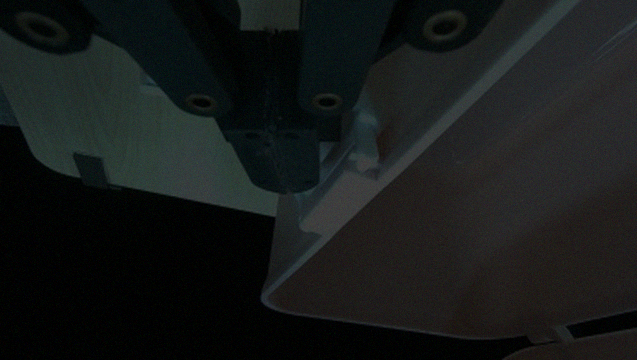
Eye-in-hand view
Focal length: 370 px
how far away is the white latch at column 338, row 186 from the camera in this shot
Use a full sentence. The camera sees the white latch at column 338, row 186 at a depth of 8.0 cm.
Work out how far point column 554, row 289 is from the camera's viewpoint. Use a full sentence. The distance from the camera to point column 554, row 289 is 20.2 cm.
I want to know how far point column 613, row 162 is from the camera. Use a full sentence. The depth of point column 613, row 162 is 19.1 cm.
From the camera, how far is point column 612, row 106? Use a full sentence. Measured from the camera, point column 612, row 106 is 19.8 cm away.
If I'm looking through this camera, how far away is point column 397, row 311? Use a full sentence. Point column 397, row 311 sits 21.1 cm from the camera.
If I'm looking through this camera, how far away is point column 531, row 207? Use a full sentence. From the look of it, point column 531, row 207 is 22.8 cm from the camera.
